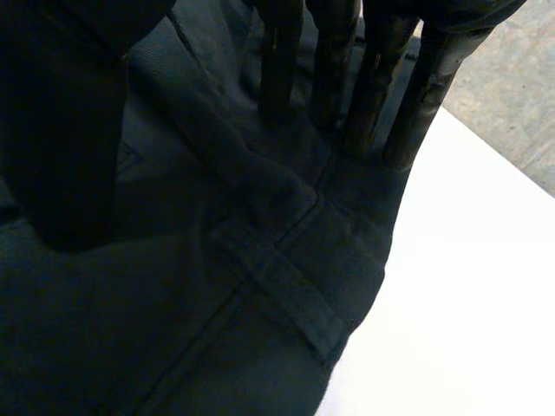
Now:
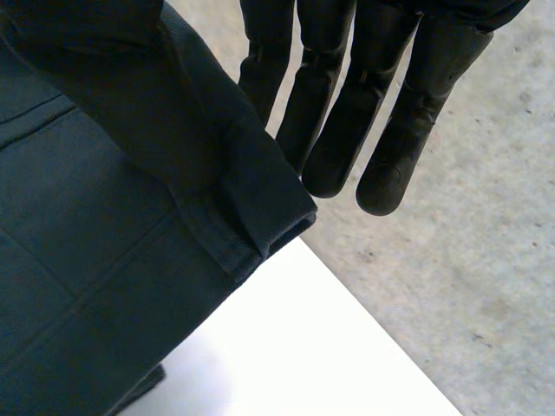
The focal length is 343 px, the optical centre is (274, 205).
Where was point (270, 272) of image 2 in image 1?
out of view
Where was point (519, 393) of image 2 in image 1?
out of view
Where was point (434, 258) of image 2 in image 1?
out of view
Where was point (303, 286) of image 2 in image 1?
out of view
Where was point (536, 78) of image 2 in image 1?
out of view
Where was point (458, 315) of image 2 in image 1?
out of view
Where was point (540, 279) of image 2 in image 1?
out of view
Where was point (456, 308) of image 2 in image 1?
out of view
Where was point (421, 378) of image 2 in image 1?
out of view
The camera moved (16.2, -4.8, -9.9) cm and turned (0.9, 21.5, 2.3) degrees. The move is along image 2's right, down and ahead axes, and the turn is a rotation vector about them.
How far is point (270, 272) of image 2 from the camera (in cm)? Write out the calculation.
In image 1: out of view, so can't triangulate
Estimated depth ~ 49.5 cm
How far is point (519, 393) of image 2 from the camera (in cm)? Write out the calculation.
In image 1: out of view, so can't triangulate
Estimated depth ~ 49.9 cm
